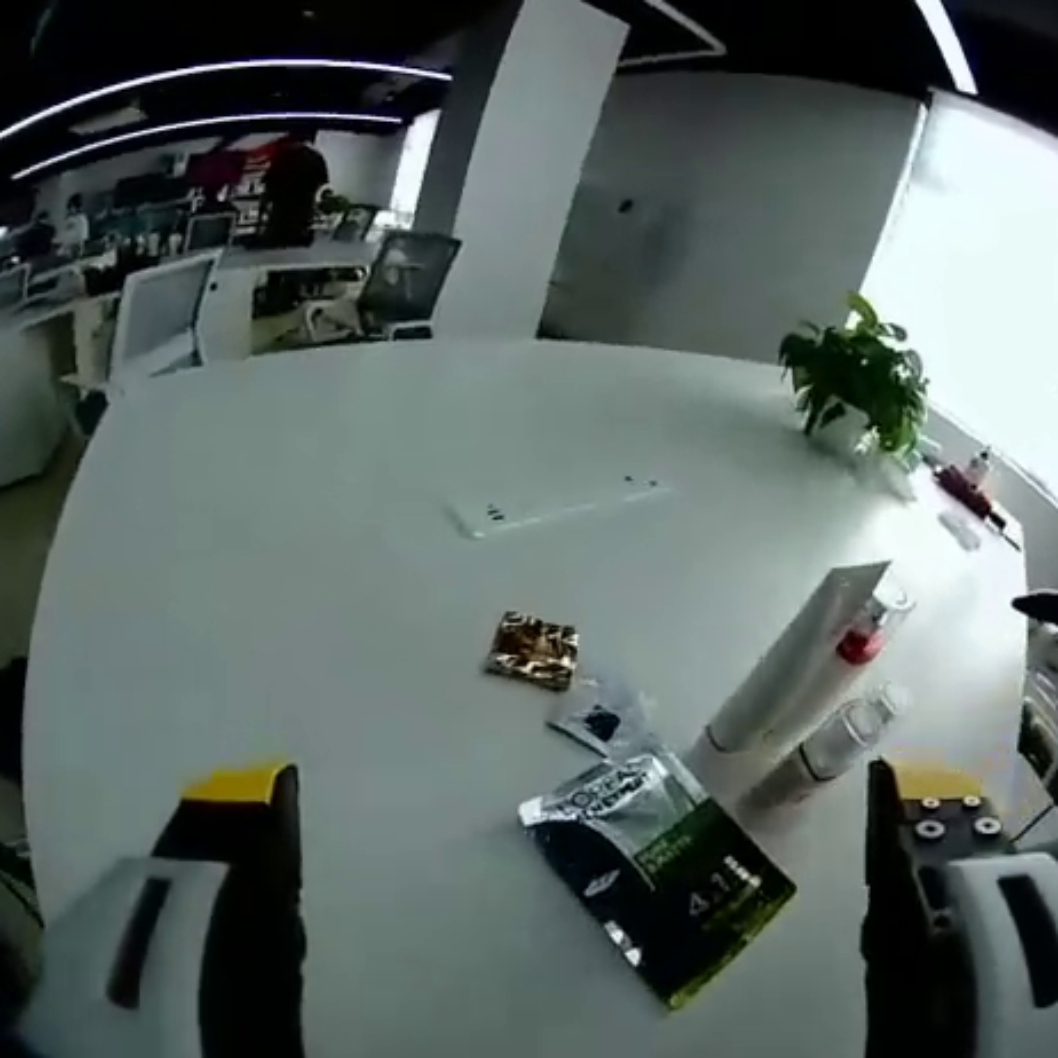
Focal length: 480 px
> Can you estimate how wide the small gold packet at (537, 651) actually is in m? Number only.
0.063
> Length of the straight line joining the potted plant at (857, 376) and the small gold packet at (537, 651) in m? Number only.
0.871
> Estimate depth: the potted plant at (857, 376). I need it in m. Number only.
0.832
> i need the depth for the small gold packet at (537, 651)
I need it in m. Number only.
0.355
